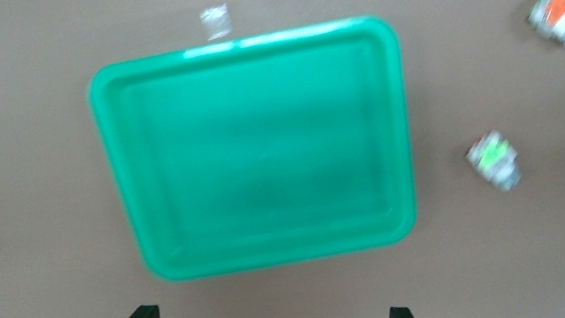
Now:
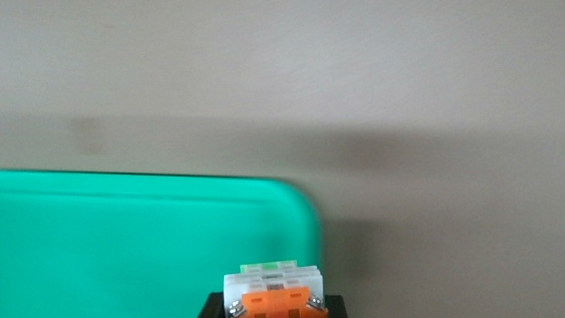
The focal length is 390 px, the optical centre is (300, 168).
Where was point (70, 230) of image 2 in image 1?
[207, 93]
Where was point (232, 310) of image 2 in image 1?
moved
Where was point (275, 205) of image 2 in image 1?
[360, 35]
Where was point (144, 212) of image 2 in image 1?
[263, 65]
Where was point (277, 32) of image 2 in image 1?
out of view
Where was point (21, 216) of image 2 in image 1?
[165, 91]
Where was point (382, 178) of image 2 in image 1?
[427, 2]
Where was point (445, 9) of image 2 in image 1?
out of view
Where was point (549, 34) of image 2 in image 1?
out of view
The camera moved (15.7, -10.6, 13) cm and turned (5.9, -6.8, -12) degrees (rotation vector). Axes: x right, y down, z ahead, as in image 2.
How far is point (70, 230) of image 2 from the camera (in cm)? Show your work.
In image 1: (207, 93)
Lens distortion: small
Without the rotation = (207, 93) rotated by (-5.9, 6.8, 12) degrees = (268, 122)
Disparity in x = 268 - 70 = 198 px
Pixels from centre = 268 - 300 = -32 px
Depth = (focal length * move right - pixels from centre * move ahead) / disparity = (390 * 15.7 - (-32) * 13) / 198 = (6123 - (-416)) / 198 = 6539 / 198 = 33.0 cm
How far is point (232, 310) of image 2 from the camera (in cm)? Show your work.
In image 1: it moved, so can't triangulate
Estimated depth ≈ 14.0 cm
